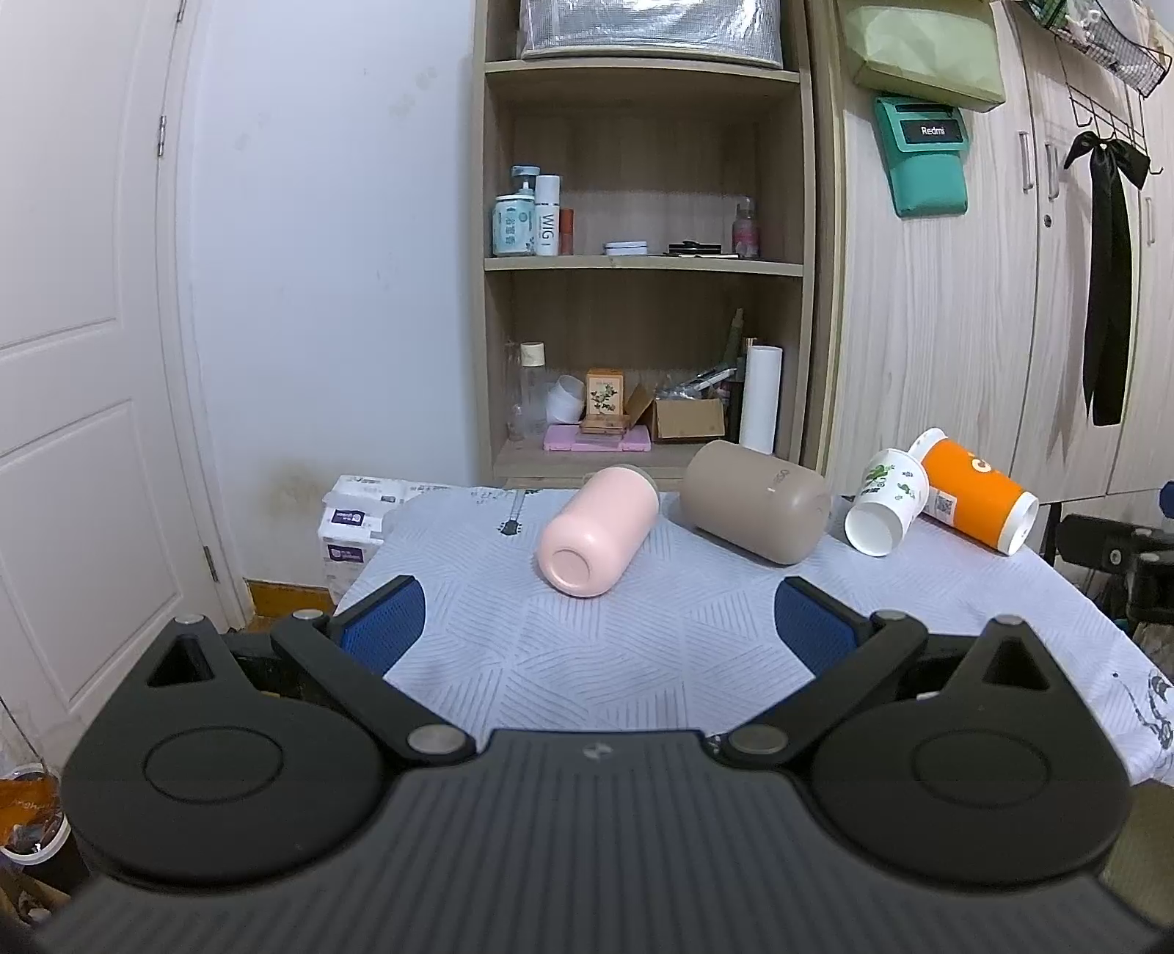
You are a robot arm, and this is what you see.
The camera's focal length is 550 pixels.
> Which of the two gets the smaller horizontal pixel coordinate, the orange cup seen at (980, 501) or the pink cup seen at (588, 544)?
the pink cup
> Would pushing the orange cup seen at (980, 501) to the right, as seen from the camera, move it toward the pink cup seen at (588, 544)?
no
